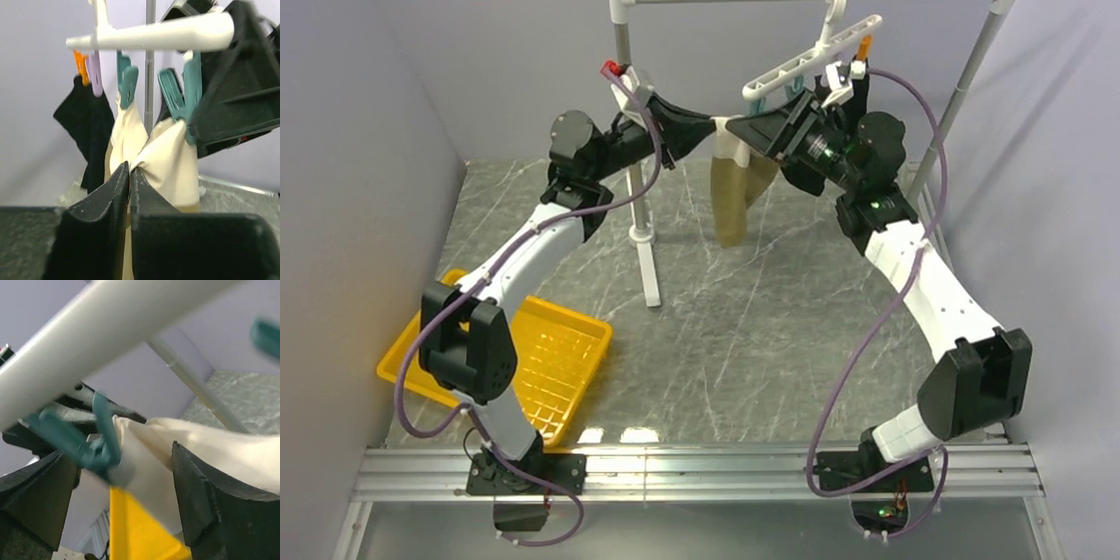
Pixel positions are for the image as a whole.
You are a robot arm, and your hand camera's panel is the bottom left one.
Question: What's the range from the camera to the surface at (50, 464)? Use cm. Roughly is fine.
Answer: Roughly 10 centimeters

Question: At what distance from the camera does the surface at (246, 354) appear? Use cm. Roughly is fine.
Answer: Roughly 68 centimeters

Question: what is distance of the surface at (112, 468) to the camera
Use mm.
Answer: Roughly 141 millimeters

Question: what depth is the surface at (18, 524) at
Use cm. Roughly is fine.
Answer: Roughly 7 centimeters

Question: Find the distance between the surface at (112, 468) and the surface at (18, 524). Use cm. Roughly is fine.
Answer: Roughly 7 centimeters

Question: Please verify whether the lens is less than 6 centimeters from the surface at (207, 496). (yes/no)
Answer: No

